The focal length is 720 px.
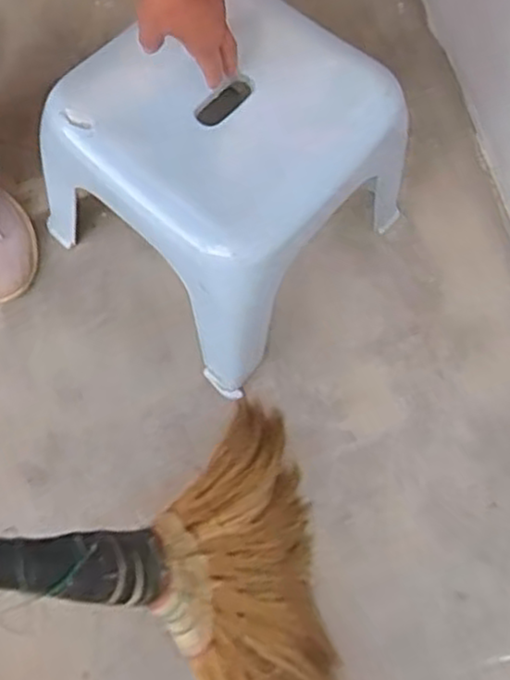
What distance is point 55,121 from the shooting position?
62.0 cm

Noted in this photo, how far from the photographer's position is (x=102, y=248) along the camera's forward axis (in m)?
0.871

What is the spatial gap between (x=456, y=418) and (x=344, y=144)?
13.87 inches

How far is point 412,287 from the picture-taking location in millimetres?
868

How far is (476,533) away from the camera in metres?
0.809

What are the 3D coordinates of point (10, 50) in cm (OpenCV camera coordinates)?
(-34.4, -40.6, 93.6)

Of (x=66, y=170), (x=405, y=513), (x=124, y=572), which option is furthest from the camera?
(x=405, y=513)

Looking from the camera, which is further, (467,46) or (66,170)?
(467,46)

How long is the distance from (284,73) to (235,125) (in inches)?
2.94

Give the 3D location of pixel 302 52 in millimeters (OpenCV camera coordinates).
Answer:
(46, -276, 650)

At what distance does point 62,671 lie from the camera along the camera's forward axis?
764 millimetres

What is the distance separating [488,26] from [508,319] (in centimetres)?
34.8

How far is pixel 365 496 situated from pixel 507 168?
41.1cm

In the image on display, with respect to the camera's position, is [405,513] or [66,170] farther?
[405,513]

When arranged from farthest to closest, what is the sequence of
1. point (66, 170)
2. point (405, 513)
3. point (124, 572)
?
point (405, 513) > point (66, 170) > point (124, 572)

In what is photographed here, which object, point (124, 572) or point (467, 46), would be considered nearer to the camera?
point (124, 572)

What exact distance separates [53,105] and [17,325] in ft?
1.012

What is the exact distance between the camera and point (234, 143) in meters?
0.625

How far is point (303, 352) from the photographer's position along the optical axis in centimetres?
84.2

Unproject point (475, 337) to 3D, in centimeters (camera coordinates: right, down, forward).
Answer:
(24.9, -1.4, 85.5)

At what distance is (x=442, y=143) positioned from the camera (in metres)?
0.913

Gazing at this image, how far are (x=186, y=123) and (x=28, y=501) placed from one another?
42.9 cm

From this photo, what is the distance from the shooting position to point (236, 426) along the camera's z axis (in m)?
0.801
